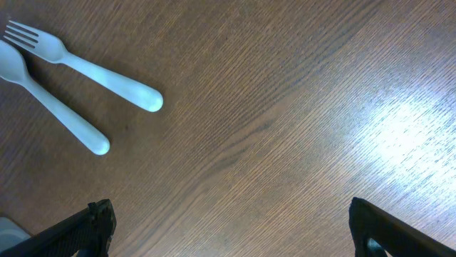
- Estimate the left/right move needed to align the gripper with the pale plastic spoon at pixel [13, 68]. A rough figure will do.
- Left by 21 cm
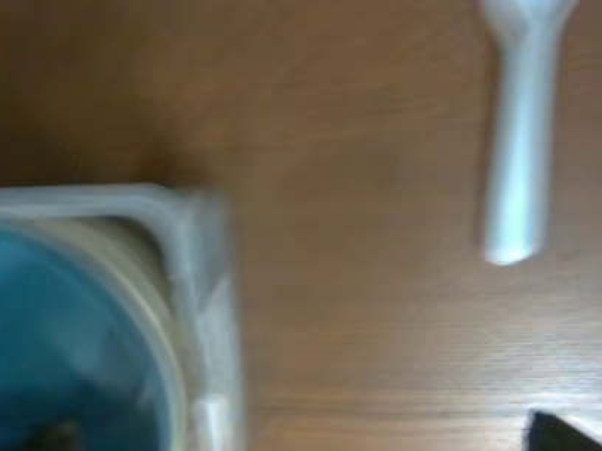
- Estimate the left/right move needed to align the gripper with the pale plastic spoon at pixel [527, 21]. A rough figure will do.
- Right by 10 cm
